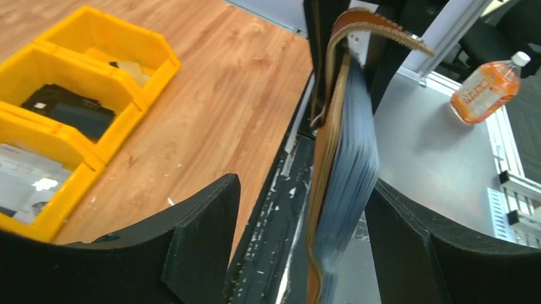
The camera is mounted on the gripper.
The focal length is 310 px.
Question: Based on the image, is the orange drink bottle more than 20cm across? Answer yes or no.
Answer: no

Question: Which horizontal direction should the orange drink bottle be moved so that it is in the centre of the image, not off to one side?
Answer: left

